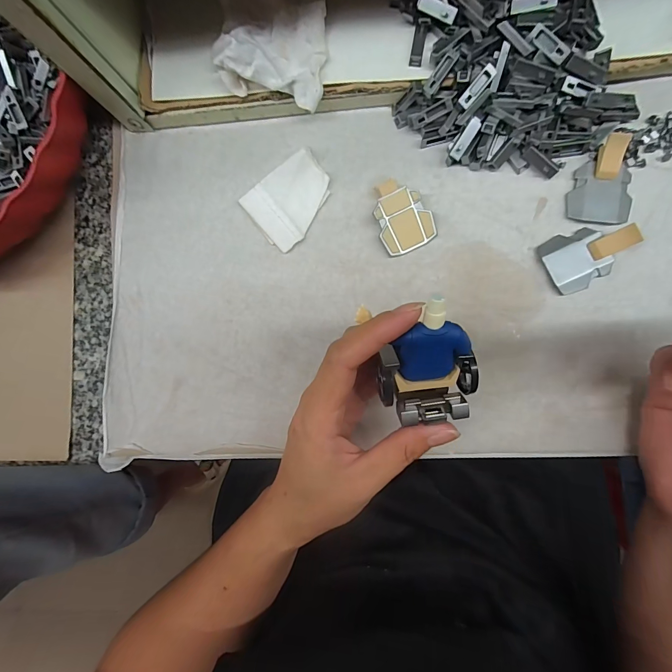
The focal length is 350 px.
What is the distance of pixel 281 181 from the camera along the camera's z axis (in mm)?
233

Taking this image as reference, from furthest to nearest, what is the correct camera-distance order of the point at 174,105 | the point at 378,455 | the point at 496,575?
the point at 496,575
the point at 174,105
the point at 378,455

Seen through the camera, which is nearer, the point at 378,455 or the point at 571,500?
the point at 378,455

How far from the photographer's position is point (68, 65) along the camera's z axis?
18.9 centimetres

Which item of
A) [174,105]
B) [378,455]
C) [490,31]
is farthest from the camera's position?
[174,105]

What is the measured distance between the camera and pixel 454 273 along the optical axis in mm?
220

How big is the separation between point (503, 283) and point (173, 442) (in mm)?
243

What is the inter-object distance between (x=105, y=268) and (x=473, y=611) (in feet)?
1.162

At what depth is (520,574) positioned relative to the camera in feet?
0.888

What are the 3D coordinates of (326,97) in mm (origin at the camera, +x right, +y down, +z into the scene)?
(-6, -152, 221)

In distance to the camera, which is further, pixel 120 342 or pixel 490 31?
pixel 120 342

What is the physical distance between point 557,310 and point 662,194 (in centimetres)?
9.1

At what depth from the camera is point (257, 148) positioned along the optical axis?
24.0 centimetres

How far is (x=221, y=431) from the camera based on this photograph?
9.26 inches

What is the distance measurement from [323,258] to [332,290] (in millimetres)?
22

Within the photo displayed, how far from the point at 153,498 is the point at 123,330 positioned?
58.3 centimetres

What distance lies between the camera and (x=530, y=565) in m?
0.276

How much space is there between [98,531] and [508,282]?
28.29 inches

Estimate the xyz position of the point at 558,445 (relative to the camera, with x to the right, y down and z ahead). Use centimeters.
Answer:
(13.3, 6.6, 20.8)

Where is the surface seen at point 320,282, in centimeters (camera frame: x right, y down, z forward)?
(-1.0, -3.6, 23.2)

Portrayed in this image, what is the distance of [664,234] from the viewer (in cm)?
20.4

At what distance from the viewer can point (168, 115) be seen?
0.235 metres
